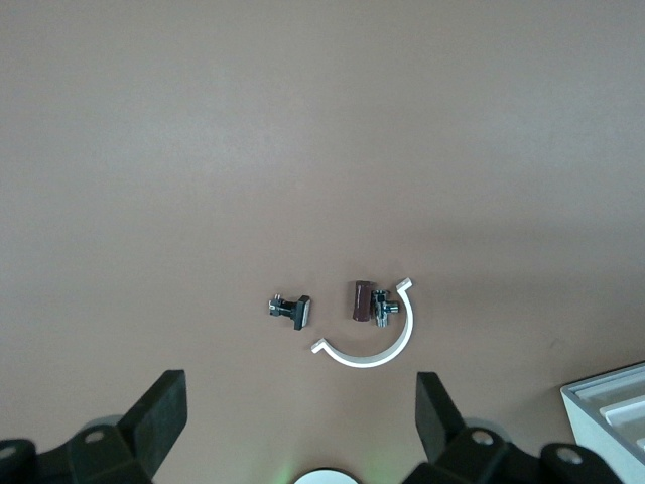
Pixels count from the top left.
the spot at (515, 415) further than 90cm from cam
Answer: Nope.
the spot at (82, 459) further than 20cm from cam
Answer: Nope.
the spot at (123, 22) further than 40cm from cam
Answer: Yep.
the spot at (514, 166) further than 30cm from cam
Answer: Yep.
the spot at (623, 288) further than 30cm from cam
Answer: Yep.
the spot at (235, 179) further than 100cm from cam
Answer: Nope.
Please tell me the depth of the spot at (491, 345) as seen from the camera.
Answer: 66cm.
